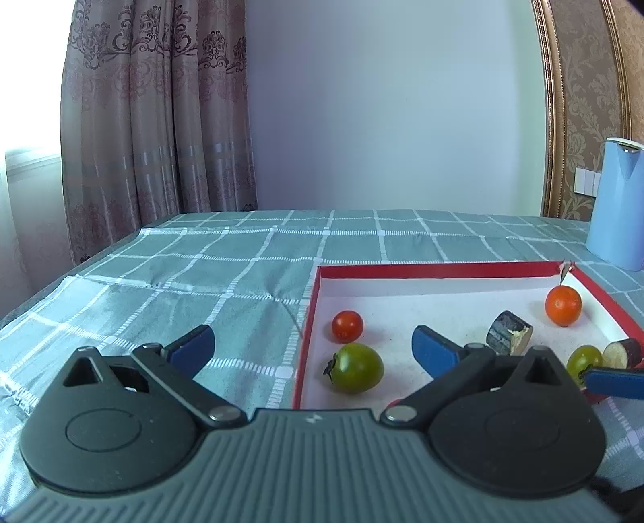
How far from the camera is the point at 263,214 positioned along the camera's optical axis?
0.654m

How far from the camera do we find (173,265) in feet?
1.327

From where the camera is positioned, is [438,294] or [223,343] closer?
[223,343]

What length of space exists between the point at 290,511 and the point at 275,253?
15.92 inches

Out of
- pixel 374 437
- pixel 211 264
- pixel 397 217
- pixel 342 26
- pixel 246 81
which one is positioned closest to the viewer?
pixel 374 437

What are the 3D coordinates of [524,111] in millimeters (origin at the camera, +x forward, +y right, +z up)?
(809, 779, 530)

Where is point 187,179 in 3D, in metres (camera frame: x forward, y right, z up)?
(0.971, -0.443, 0.267)

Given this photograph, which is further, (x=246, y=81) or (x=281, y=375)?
(x=246, y=81)

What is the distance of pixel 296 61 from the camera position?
42.25 inches

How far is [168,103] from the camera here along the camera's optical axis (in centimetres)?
83.2

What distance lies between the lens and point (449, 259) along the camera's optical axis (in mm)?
395

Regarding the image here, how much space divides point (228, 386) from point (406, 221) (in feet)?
1.536

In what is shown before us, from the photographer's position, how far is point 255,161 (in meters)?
1.316

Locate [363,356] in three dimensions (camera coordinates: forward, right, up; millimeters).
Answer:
(188, 33, -67)

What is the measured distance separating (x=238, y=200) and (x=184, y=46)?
2.461 feet

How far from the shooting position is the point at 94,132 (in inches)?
26.11

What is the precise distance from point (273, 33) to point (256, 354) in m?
1.339

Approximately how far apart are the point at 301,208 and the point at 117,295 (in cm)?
104.7

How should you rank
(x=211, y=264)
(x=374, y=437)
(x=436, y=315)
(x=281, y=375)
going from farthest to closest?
(x=211, y=264) → (x=436, y=315) → (x=281, y=375) → (x=374, y=437)

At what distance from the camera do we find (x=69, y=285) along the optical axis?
34.2cm

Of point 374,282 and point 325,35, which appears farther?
point 325,35

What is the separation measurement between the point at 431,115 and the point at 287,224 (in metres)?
0.782

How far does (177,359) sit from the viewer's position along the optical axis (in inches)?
3.79
